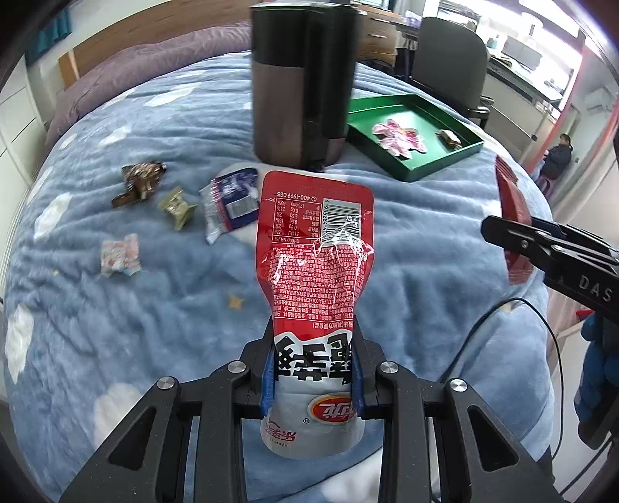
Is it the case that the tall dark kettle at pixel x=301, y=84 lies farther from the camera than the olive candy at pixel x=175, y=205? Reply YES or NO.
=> NO
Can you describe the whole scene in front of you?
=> My gripper is holding a red and silver snack packet above a bed with a blue, white-patterned cover. Several small wrapped items, a dark kettle and a green tray with a couple of items in it are on the bed. Another black gripper on the right is holding a reddish packet, and an office chair and a desk are in the background.
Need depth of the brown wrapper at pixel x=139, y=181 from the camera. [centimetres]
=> 24.7
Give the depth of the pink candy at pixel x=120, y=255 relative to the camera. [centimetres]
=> 21.4
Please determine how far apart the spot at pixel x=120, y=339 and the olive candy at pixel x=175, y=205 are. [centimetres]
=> 16.8
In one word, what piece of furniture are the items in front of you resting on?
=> Bed
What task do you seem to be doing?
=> Sorting snack packets, perhaps into a tray
